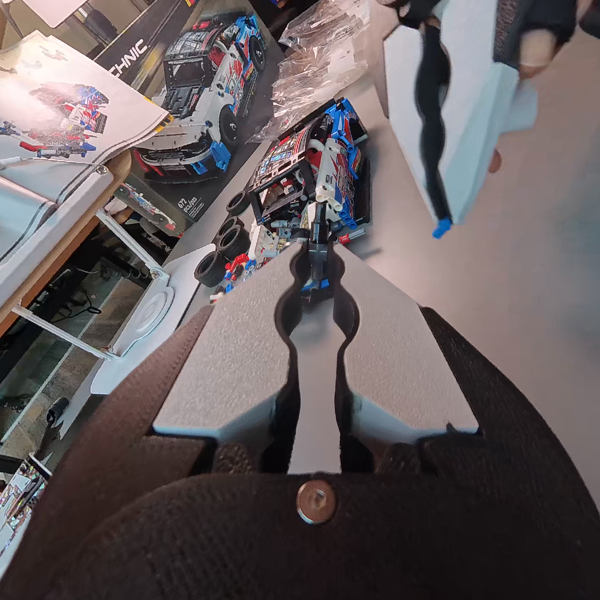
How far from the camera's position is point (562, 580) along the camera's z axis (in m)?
0.044

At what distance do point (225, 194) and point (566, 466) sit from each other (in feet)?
2.046

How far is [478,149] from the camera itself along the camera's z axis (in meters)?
0.131

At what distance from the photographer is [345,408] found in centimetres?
7.8

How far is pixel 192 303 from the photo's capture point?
0.431m

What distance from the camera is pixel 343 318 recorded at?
0.104 meters

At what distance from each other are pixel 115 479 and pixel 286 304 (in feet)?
0.184

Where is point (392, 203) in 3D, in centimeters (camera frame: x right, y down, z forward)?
(8.2, -8.6, 27.9)

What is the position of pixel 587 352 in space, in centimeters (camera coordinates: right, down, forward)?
(12.5, 2.2, 13.8)

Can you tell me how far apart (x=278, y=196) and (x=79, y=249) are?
5.263 ft

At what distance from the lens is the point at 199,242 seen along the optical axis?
21.77 inches

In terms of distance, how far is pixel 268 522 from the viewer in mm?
51

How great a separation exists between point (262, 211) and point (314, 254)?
0.199 meters

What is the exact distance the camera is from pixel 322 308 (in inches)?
10.44

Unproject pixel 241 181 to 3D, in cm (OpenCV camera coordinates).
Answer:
(-10.5, -21.8, 59.1)

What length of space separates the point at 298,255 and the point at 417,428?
0.246ft

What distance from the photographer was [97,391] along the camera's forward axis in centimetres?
45.7

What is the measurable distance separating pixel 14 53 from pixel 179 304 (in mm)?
399
